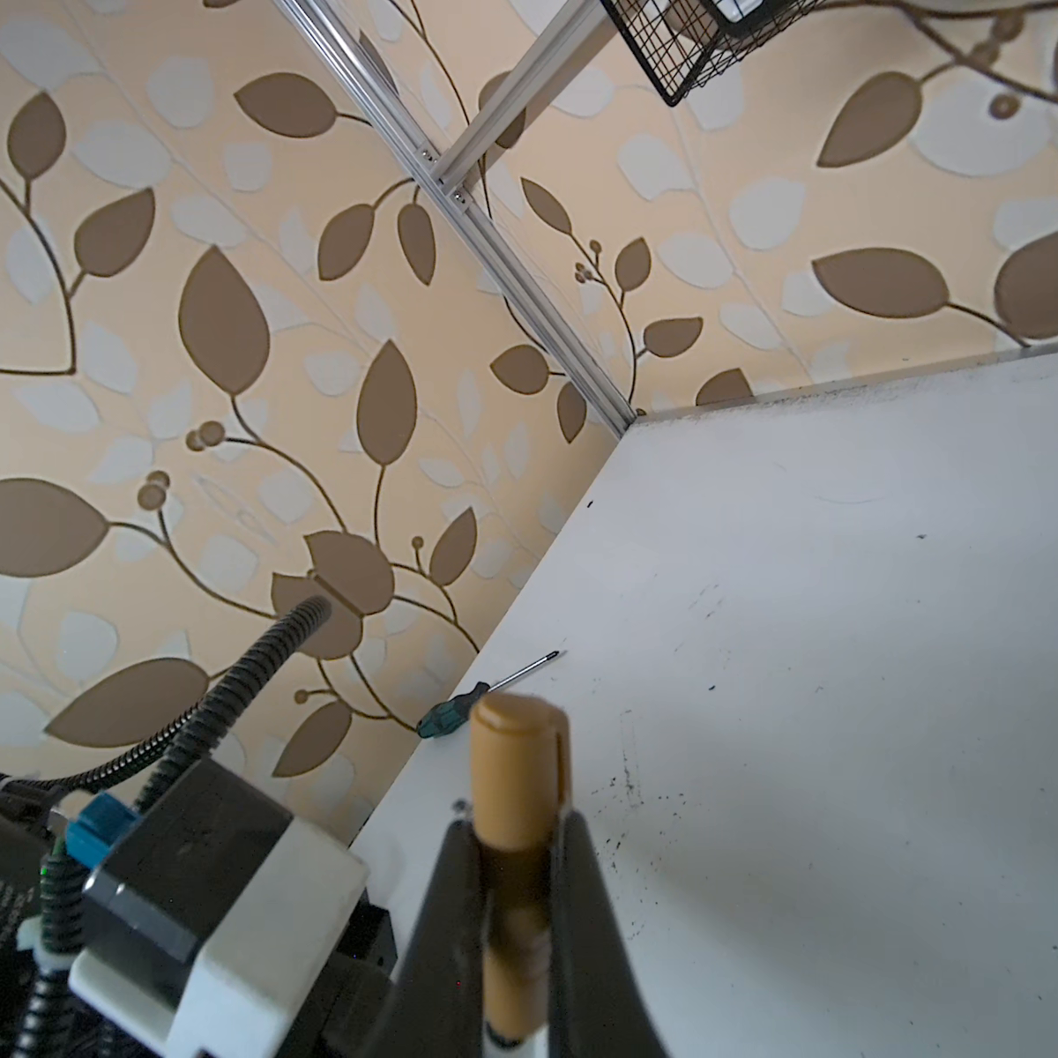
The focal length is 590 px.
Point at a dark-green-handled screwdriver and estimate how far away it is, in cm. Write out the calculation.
Location: (446, 718)
Endpoints: (419, 733), (558, 650)
Apparent size = √((558 − 419)² + (733 − 650)²) = 162 px
True size ≈ 19.5 cm
Depth = focal length × true size ÷ apparent size = 590 × 19.5 ÷ 162 = 71.0 cm
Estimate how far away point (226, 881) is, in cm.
11.5
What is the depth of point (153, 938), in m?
0.107
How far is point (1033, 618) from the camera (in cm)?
35.6
